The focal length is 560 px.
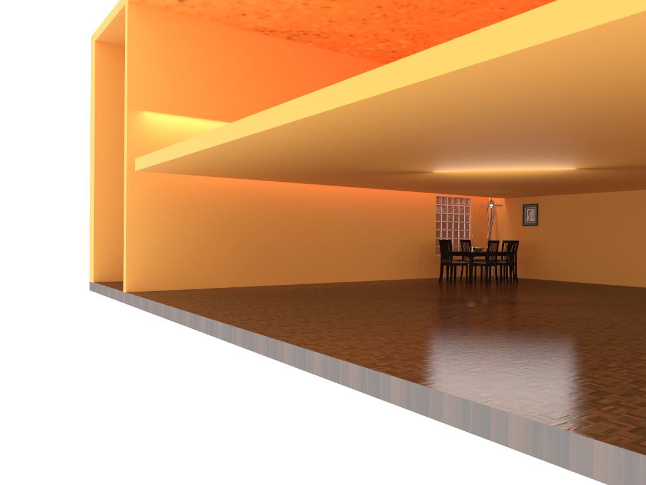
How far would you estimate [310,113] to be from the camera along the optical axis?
410 cm

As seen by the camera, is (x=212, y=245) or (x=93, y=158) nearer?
(x=212, y=245)

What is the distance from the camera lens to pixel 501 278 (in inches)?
431

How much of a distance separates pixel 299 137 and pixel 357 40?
5.27 m

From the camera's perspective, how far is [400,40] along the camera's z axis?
956 centimetres

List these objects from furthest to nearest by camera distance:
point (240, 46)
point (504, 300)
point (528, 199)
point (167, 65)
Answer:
point (528, 199)
point (240, 46)
point (167, 65)
point (504, 300)

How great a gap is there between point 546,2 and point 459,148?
155 inches

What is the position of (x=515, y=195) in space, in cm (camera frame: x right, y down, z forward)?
(392, -96, 1138)

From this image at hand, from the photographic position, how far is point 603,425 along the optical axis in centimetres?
250

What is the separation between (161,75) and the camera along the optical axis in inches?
329

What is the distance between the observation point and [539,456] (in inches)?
99.8

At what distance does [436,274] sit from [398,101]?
332 inches

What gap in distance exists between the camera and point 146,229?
8.26 meters

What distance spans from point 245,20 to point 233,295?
4309 mm

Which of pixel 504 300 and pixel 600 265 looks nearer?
pixel 504 300

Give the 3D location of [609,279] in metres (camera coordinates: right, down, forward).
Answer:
(5.29, 0.68, 10.35)

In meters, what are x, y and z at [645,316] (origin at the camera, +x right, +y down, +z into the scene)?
(3.50, 0.80, 6.07)

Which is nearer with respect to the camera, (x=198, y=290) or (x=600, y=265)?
(x=198, y=290)

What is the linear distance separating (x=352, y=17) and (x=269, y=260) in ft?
13.4

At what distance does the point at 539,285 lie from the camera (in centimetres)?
998

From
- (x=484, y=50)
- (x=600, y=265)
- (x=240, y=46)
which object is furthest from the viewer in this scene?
(x=600, y=265)

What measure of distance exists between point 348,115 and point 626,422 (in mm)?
2600

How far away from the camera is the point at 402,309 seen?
6.45 m
